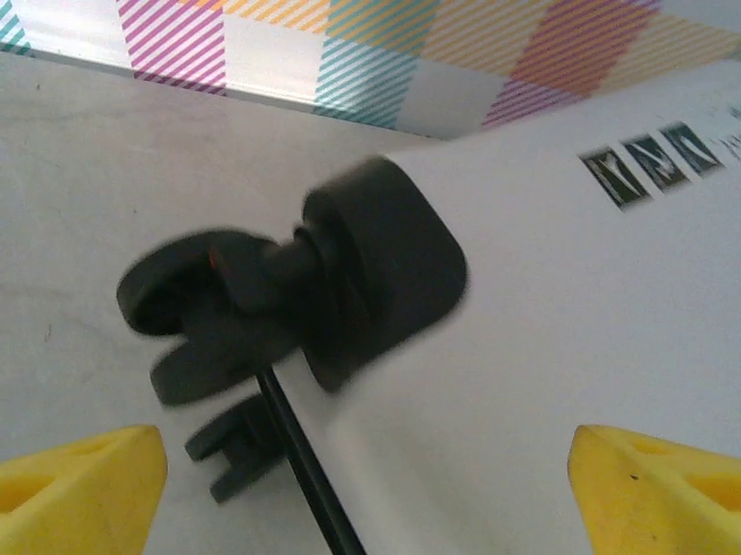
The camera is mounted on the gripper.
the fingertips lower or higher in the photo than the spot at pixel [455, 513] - higher
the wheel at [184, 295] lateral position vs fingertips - 6 centimetres left
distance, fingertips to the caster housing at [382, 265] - 6 centimetres
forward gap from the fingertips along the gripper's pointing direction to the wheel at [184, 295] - 7 centimetres
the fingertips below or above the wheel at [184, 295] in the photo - below
